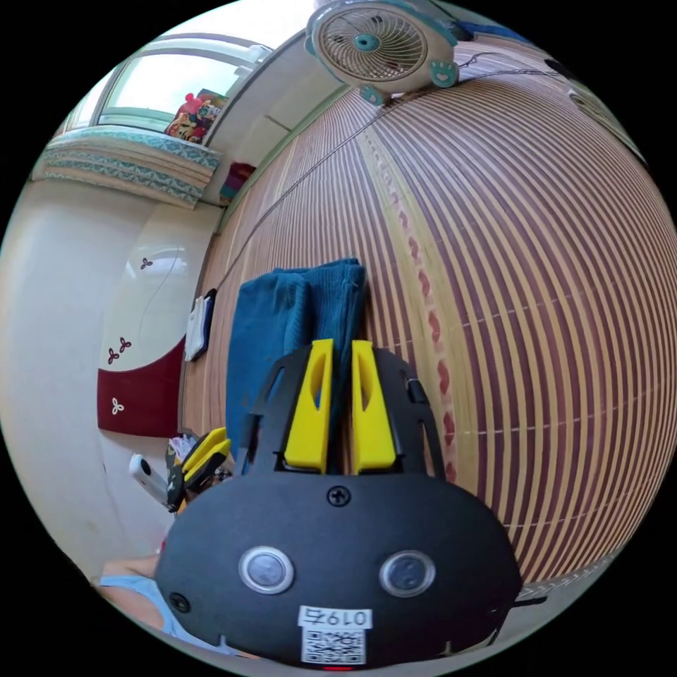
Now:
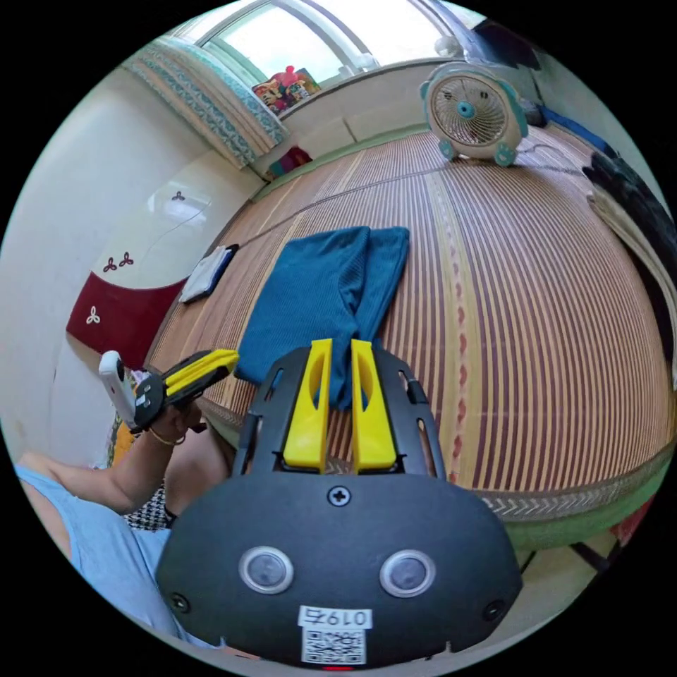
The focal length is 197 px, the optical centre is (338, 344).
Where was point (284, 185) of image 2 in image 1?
[238, 206]
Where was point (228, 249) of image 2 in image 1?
[206, 297]
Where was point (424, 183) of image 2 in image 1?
[358, 146]
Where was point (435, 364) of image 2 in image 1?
hidden
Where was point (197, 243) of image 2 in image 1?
[182, 298]
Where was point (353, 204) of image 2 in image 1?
[290, 208]
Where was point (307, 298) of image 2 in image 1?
[261, 365]
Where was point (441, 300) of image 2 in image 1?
[409, 343]
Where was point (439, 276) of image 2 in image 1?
[401, 297]
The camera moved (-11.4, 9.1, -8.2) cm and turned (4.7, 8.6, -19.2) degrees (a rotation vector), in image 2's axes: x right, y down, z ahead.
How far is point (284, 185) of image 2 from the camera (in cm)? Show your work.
Match in image 1: (238, 206)
Lens distortion: too large to triangulate
Depth by eye: about 116.1 cm
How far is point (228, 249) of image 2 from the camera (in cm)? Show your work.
Match in image 1: (206, 297)
Lens distortion: too large to triangulate
Depth by eye: about 90.7 cm
